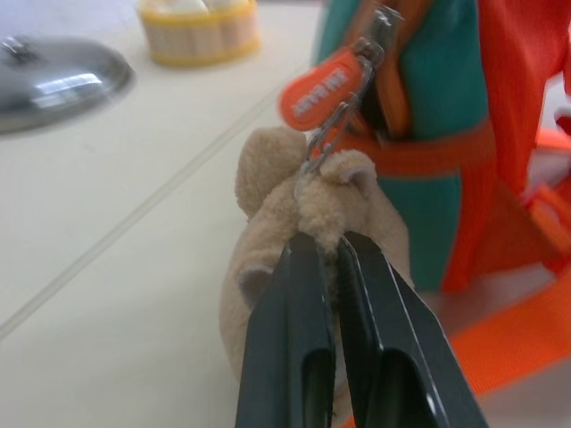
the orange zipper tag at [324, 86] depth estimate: 3.9 inches
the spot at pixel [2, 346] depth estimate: 7.4 inches
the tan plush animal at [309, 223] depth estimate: 3.6 inches
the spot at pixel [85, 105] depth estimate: 15.4 inches
